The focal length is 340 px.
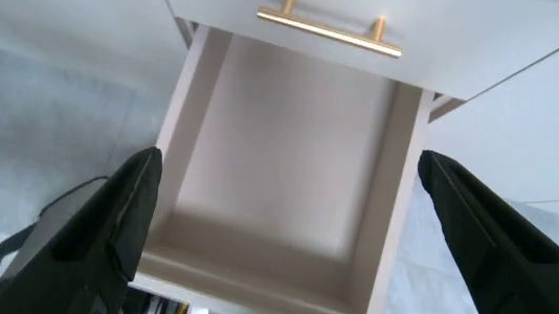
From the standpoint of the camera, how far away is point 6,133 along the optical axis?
974 mm

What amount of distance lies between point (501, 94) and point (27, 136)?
3.758 feet

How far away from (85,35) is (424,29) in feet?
1.837

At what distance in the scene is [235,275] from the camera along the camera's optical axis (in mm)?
499

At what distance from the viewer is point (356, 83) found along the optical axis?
0.631m

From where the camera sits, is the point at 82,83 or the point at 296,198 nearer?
the point at 296,198

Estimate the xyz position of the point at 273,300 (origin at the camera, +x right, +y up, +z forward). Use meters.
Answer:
(-0.008, -0.188, 0.441)

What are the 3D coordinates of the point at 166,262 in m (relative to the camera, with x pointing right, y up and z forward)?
(-0.151, -0.141, 0.450)

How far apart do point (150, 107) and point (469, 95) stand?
0.812 m

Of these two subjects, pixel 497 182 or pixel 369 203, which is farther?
pixel 497 182

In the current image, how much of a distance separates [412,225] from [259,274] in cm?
57.1

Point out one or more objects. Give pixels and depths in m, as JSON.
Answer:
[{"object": "pulled-out drawer", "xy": [247, 246], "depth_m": 0.584}]

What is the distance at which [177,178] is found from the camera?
0.551 meters

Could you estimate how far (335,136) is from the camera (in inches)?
24.12

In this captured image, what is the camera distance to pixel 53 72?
38.91 inches

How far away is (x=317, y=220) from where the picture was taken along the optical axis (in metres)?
0.594

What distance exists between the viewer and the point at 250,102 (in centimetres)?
61.1

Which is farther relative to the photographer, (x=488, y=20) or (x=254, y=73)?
(x=254, y=73)
